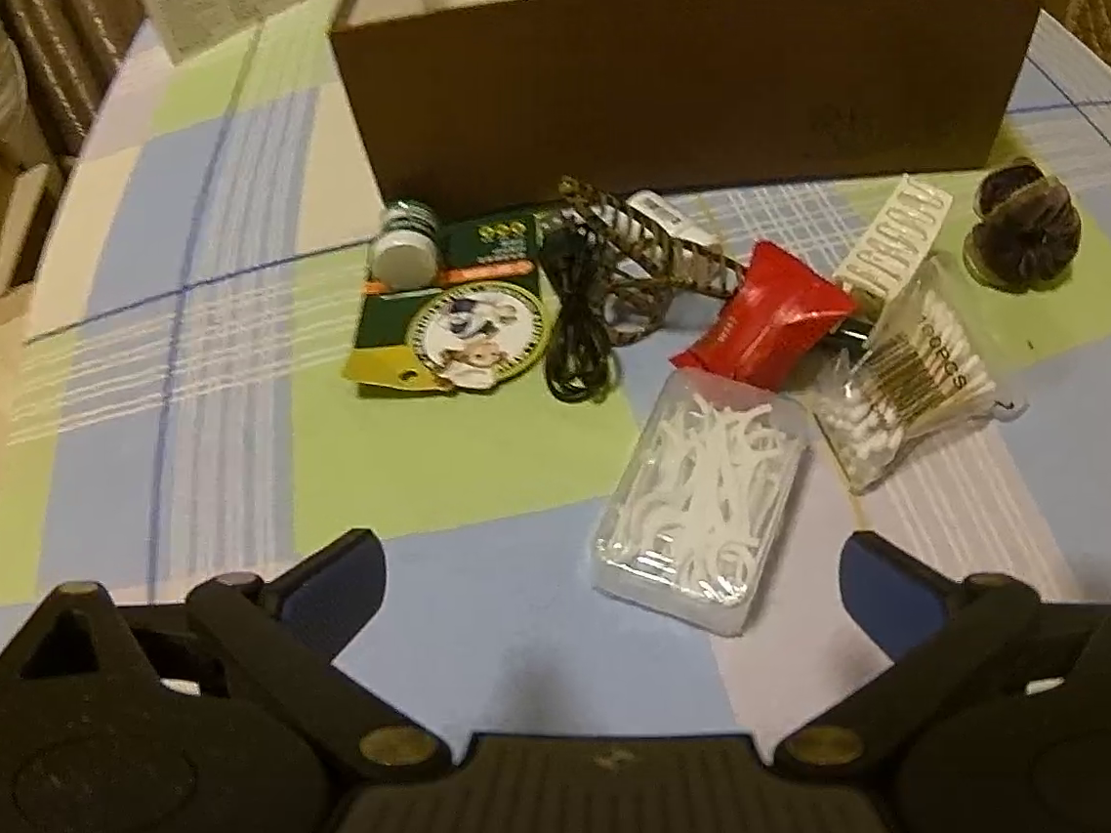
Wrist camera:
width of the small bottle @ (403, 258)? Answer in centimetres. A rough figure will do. ~3 cm
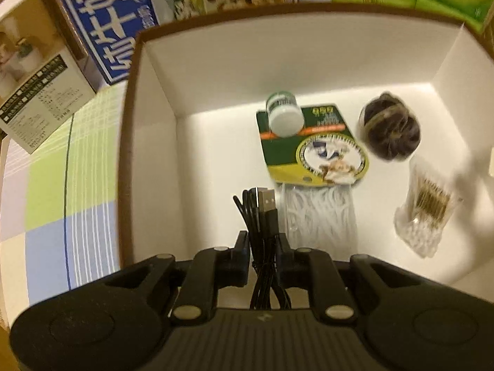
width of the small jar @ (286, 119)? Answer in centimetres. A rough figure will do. ~3 cm
